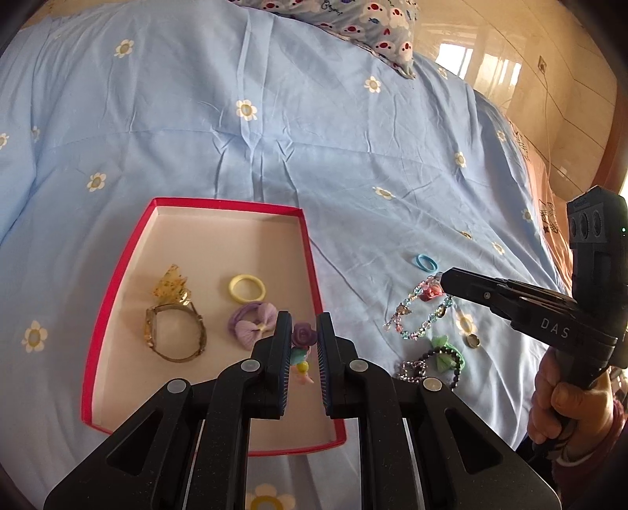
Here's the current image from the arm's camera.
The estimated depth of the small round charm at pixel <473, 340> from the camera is 257 mm.
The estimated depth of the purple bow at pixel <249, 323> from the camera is 214 mm.
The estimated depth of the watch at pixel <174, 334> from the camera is 198 mm.
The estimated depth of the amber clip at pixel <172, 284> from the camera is 208 mm.
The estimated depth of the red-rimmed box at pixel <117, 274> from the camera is 193 mm.
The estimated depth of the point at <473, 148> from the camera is 570 mm.
